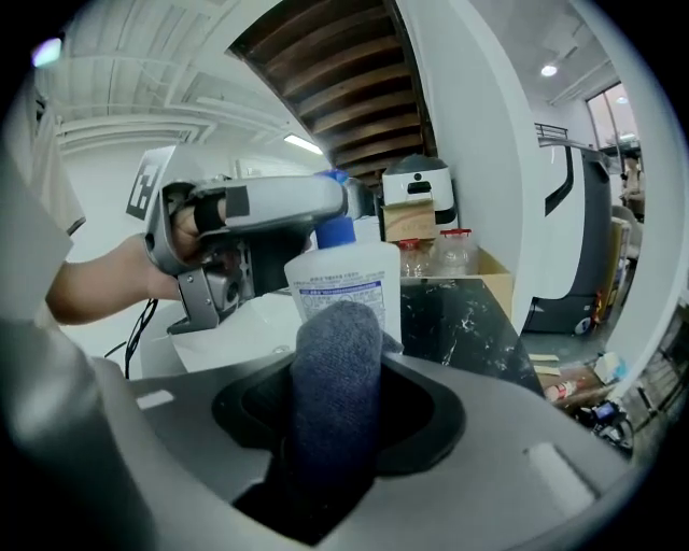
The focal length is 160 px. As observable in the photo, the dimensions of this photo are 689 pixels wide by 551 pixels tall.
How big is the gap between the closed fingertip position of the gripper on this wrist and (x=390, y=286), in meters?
0.06

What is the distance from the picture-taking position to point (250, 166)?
85.80 inches

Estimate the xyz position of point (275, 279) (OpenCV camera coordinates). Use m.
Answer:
(-0.067, 0.008, 0.158)

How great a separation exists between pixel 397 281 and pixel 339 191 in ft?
0.25

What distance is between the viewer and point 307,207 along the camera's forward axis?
93mm

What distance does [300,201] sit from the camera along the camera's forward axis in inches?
3.58

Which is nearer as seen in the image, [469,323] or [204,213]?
[204,213]

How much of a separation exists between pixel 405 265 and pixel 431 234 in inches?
9.58

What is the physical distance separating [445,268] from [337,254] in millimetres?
890

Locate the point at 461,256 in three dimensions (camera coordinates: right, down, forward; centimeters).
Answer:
(63.1, -7.9, 74.3)

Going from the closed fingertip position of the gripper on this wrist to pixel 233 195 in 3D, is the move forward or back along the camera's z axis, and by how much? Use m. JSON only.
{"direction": "back", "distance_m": 0.025}

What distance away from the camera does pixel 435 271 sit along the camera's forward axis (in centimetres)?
82.1

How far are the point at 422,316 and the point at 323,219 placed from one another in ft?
0.75

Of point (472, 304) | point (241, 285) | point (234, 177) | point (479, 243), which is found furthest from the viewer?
point (234, 177)

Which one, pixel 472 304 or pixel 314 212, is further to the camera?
pixel 472 304

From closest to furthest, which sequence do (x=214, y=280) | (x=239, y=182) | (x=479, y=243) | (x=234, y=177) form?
(x=239, y=182)
(x=214, y=280)
(x=479, y=243)
(x=234, y=177)

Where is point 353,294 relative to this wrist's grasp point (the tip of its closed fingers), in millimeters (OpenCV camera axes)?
(15, -38, 0)

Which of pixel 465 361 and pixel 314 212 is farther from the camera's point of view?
pixel 465 361

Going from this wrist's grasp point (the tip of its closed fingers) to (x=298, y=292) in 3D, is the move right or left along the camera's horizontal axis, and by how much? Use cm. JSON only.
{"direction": "left", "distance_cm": 2.5}

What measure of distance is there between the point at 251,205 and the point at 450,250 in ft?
3.10

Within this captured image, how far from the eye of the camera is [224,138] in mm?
1702

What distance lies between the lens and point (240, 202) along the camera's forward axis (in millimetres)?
83

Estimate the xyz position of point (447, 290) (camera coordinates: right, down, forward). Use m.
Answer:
(0.219, 0.038, 0.301)

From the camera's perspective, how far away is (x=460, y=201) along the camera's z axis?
104.1cm

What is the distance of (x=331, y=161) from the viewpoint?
2.00m

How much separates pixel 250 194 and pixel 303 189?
31 mm

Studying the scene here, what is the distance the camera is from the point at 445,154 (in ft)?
4.08
